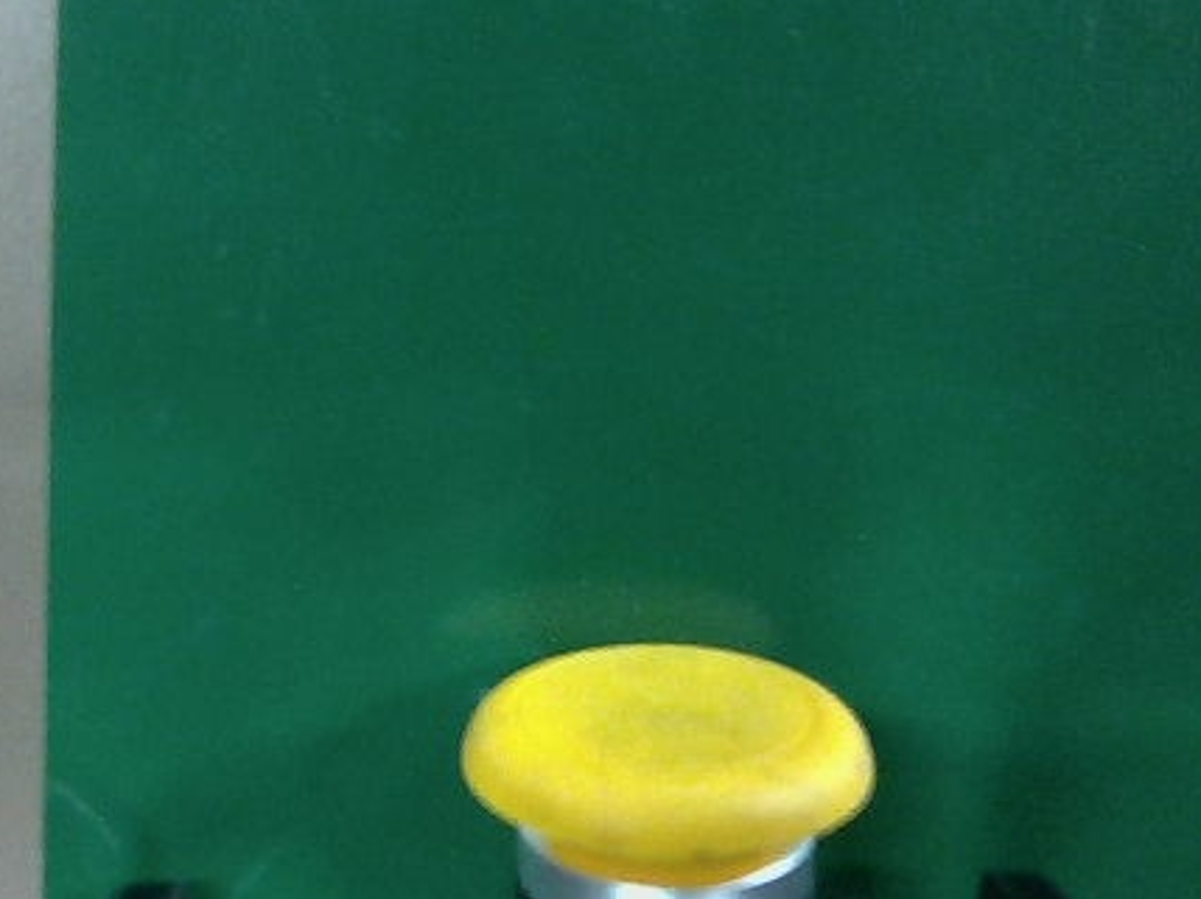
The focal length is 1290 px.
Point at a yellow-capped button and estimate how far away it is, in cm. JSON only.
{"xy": [662, 763], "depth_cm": 12.1}
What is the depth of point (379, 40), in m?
0.13
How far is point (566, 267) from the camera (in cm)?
13.2
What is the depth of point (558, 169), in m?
0.13
